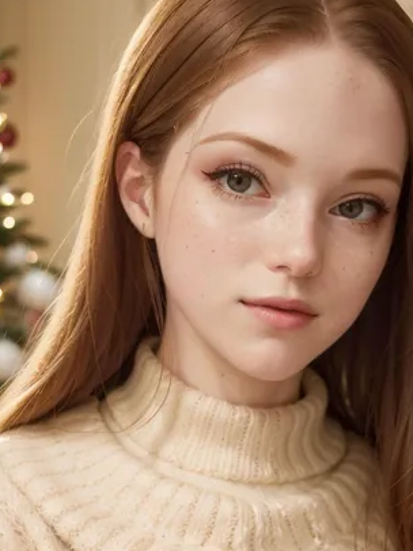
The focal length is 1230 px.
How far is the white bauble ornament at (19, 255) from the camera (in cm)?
256.8
